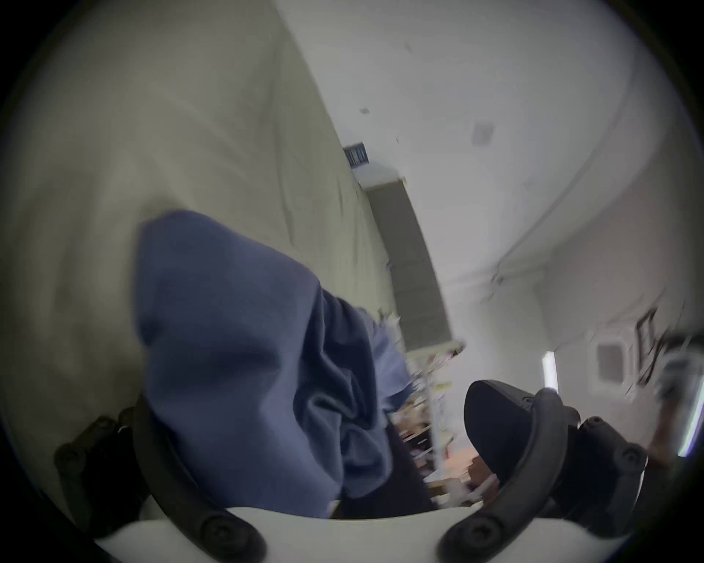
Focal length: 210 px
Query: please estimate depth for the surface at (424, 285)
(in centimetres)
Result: 111.5 centimetres.
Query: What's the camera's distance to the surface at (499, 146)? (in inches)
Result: 45.4 inches.
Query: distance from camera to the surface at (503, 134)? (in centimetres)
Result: 105.0 centimetres.
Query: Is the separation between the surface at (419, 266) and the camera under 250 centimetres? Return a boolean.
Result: True
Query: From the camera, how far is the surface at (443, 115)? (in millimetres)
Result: 950 millimetres.
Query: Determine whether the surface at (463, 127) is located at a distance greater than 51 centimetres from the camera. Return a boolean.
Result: True
